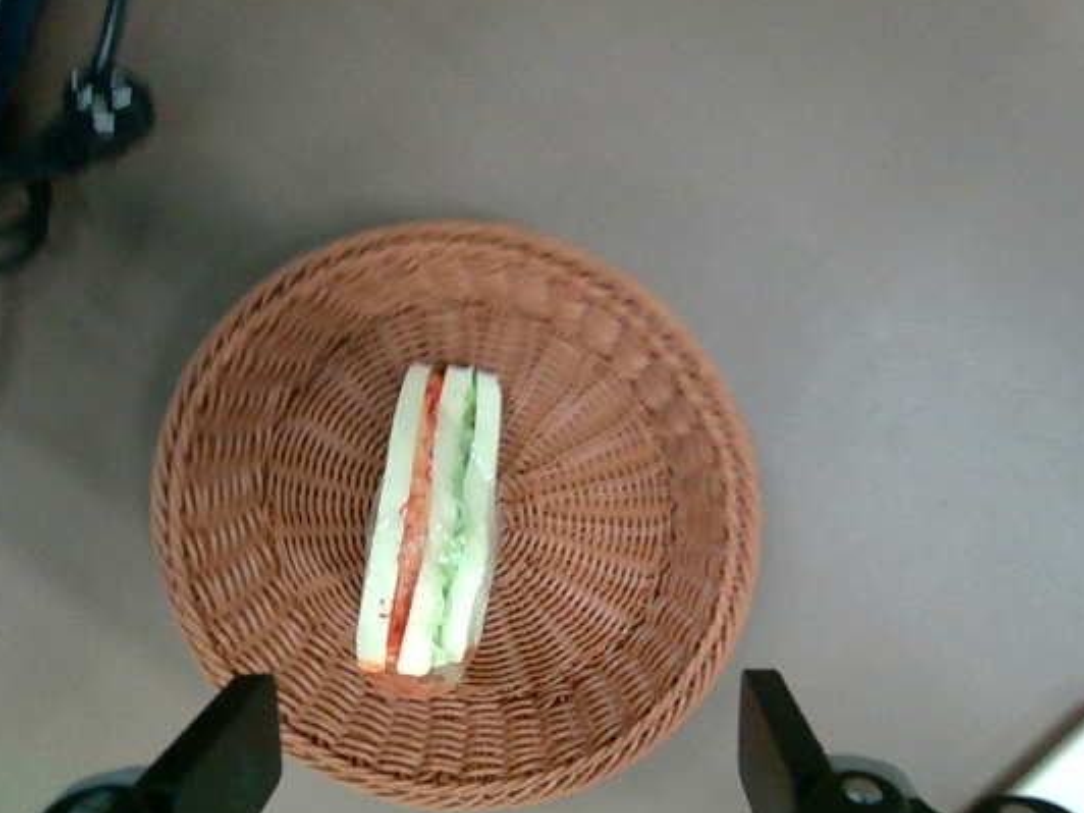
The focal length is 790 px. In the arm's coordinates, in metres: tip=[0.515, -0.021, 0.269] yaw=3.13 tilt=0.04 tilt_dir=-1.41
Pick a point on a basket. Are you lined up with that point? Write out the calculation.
Basket: at (630, 483)
Going straight down, the gripper lands at: (588, 465)
Error right in the image ≈ 0.022 m
Error up in the image ≈ -0.011 m
Image right, in the arm's axes = (cos(yaw), sin(yaw)) = (cos(3.13), sin(3.13)) = (-1.000, 0.012)
Image up, in the arm's axes = (-sin(yaw), cos(yaw)) = (-0.012, -1.000)
Move = error right × image right + error up × image up = 0.022 × (-1.000, 0.012) + (-0.011) × (-0.012, -1.000) = (-0.022, 0.011) m
New position = tip + move = (0.515, -0.021) + (-0.022, 0.011) = (0.493, -0.010) m
Length of the move = √((-0.022)² + 0.011²) = 0.025 m
Lined up (within 0.02 m)? 0.025 ≥ 0.02, so no
